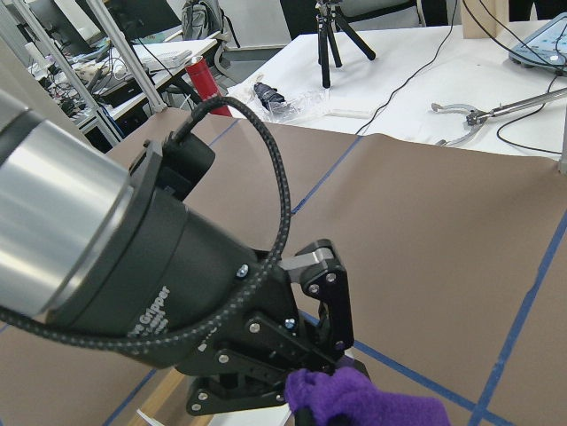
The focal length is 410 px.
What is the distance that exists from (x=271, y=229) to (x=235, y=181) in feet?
0.676

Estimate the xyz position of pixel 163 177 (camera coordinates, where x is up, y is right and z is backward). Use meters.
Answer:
(0.023, -0.080, -0.271)

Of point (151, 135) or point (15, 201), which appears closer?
point (15, 201)

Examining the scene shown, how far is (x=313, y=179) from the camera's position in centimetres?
81.4

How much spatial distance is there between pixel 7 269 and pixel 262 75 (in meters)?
1.492

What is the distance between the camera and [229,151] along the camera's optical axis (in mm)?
1020

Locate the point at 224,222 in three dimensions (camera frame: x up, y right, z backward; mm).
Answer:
(-21, -120, -821)

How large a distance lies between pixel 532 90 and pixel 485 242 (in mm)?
559

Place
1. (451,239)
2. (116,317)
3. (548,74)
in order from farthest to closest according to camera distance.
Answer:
(548,74), (451,239), (116,317)

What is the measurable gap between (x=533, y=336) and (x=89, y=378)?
2.099 ft

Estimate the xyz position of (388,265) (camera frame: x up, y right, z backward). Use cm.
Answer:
(-7.9, 15.3, -60.2)

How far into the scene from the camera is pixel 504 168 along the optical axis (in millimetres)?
654

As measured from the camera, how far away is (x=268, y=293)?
217 mm

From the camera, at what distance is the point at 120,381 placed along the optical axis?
2.071 ft

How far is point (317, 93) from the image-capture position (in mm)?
1259

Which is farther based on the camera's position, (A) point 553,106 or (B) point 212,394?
(A) point 553,106

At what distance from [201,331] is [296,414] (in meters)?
0.057

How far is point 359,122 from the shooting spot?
43.22 inches

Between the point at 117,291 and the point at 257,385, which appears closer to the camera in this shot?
the point at 117,291

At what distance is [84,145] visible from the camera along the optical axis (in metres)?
0.190

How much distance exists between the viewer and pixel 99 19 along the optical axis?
1094 mm

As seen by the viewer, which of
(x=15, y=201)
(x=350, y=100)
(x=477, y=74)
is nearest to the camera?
(x=15, y=201)

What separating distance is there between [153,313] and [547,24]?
4.106 ft
